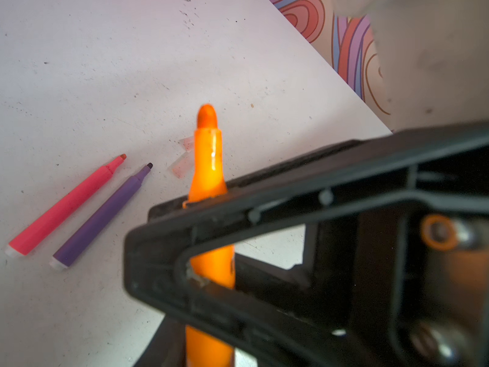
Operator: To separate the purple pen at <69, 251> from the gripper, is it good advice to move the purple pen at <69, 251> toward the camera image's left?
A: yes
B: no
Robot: A: yes
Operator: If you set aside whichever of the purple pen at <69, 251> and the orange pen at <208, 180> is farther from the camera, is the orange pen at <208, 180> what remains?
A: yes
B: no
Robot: A: yes
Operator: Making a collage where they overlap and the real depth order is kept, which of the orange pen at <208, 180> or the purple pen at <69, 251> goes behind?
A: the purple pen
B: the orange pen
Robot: A: the purple pen
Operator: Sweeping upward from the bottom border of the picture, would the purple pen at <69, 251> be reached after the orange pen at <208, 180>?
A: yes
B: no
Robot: B: no
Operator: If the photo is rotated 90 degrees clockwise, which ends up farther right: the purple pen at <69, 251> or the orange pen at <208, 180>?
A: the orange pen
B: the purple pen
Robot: A: the orange pen
